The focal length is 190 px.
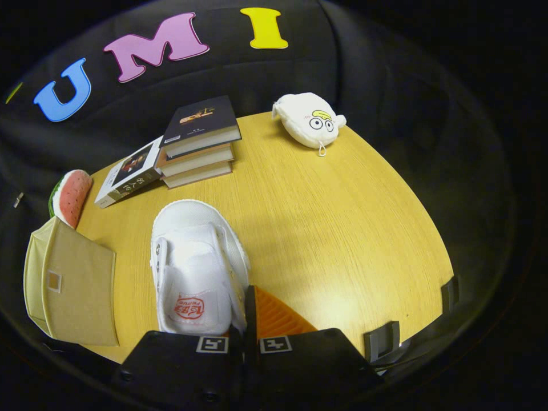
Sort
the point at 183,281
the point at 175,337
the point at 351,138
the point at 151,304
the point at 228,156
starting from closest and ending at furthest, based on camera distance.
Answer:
1. the point at 175,337
2. the point at 183,281
3. the point at 151,304
4. the point at 228,156
5. the point at 351,138

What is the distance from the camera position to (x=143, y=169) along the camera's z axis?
0.350m

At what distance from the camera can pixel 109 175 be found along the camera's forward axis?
0.423 meters

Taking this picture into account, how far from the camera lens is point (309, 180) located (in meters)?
0.375

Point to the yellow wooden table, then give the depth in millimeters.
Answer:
(330,228), 303 millimeters

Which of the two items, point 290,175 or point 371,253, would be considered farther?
point 290,175

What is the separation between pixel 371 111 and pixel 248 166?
70.0cm

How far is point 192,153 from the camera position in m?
0.343

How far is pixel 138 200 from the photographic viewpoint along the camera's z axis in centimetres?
39.0

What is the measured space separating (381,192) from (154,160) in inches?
19.59

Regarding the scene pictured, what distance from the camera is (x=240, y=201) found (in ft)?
1.174

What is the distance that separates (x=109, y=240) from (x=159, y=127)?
21.21 inches

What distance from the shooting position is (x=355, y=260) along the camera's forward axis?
26.1 centimetres

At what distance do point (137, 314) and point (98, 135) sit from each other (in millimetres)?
776

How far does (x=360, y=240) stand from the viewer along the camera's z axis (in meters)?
0.283

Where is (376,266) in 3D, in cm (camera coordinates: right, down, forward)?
(16.5, 10.5, 24.9)

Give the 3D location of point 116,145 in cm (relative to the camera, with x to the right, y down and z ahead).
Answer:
(-64.2, -30.7, 53.8)

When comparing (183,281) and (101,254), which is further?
(101,254)

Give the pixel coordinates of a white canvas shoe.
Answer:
(196, 262)
